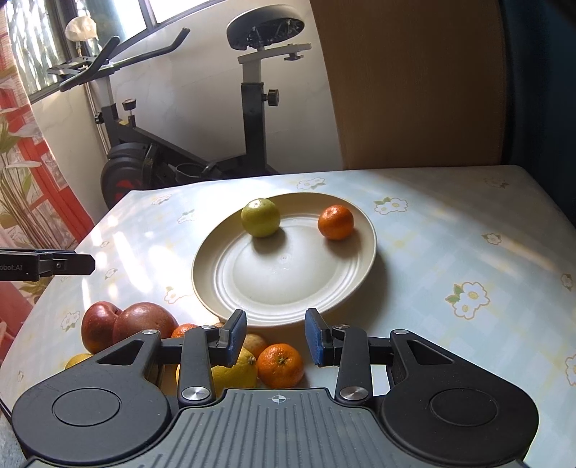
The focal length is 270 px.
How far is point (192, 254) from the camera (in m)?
0.354
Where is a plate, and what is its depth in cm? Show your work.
Location: (288, 274)
Edges: (197, 294), (372, 224)
Size in the image = √((372 - 197)² + (294 - 224)²) = 188 px
True size ≈ 19.3 cm
Distance from the camera = focal length · true size / size in the image = 270 · 19.3 / 188 = 27.7 cm
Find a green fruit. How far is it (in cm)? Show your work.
Location: (260, 218)
Edges: (241, 223), (280, 213)
Size in the image = √((280 - 241)² + (223 - 213)²) = 40 px
True size ≈ 4.8 cm
Distance from the camera = focal length · true size / size in the image = 270 · 4.8 / 40 = 32.4 cm
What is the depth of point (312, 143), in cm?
104.3
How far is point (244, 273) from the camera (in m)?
0.298
